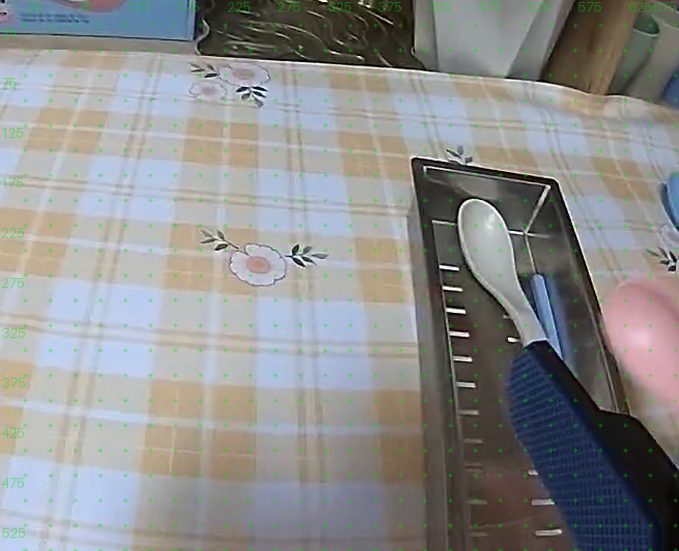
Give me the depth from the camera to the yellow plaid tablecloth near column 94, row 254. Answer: 32.7 centimeters
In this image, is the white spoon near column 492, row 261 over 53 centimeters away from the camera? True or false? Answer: false
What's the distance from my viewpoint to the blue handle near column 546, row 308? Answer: 35.4 centimeters
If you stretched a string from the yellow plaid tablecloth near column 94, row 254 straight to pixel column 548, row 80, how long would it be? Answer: 45.0 centimeters
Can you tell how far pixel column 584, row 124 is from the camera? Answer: 50.0 centimeters
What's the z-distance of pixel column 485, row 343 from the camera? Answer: 33.9 centimeters
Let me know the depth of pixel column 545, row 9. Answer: 46.8 centimeters
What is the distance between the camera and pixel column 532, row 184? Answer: 37.7 centimeters
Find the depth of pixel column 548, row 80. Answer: 57.2 centimeters
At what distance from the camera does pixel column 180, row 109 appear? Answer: 42.6 centimeters
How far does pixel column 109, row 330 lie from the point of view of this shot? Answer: 29.7 centimeters
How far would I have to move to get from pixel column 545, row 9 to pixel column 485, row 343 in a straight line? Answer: 29.2 centimeters
